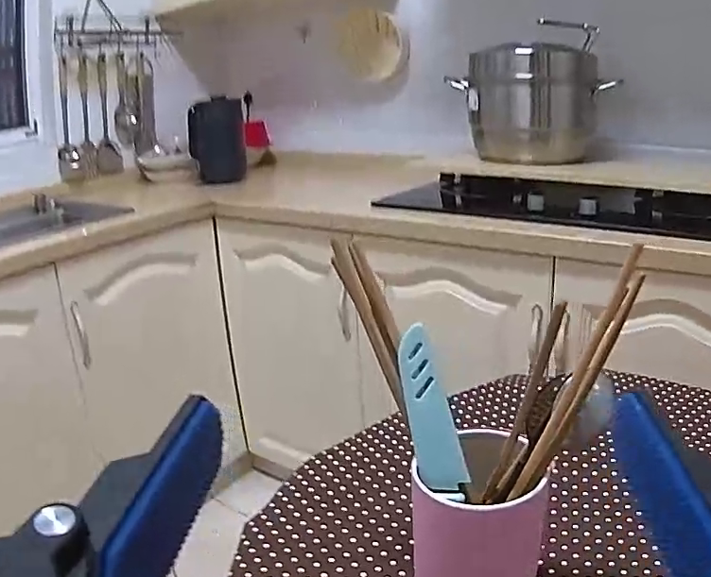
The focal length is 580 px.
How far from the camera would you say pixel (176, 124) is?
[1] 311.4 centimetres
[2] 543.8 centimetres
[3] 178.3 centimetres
3
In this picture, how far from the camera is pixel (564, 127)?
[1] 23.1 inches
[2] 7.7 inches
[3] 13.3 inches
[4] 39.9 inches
4
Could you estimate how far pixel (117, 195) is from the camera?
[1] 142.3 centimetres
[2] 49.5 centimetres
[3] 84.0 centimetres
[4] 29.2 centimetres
1
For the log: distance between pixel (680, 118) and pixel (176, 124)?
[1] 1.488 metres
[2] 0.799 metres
1
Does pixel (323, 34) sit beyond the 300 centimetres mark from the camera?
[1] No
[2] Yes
1
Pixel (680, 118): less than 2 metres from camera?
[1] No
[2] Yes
2
